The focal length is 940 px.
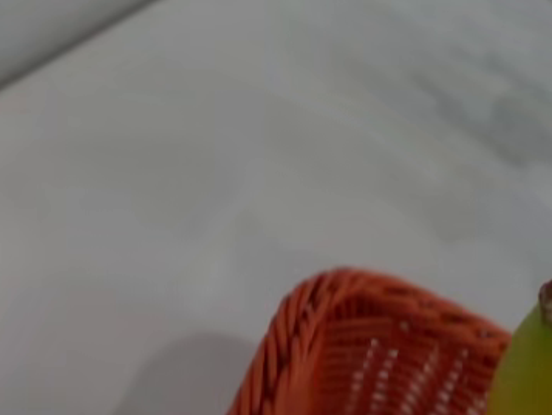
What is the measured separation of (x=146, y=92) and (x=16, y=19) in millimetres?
98

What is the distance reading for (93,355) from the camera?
0.530 metres

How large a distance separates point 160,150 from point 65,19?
0.125 meters

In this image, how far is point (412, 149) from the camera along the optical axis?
71.8cm

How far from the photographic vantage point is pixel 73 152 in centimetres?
61.9

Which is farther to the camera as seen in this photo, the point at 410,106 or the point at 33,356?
the point at 410,106

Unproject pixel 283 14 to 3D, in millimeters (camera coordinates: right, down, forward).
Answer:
(6, -161, 784)

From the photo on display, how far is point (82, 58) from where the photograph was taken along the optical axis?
68.0 cm

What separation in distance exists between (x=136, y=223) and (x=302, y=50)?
23.9 cm

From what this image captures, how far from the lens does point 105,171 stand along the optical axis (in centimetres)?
61.7

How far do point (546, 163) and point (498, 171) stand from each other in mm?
52

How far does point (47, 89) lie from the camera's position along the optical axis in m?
0.650

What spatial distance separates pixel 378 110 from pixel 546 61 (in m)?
0.218

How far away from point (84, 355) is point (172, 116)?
201 mm

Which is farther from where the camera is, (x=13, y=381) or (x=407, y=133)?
(x=407, y=133)

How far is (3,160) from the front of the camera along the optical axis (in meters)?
0.600

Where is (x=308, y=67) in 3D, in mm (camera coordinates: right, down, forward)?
(26, -112, 746)

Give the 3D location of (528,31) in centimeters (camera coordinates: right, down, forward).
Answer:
(24.1, -16.8, 88.1)

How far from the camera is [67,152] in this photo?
61.8 cm

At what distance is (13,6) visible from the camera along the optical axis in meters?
0.623
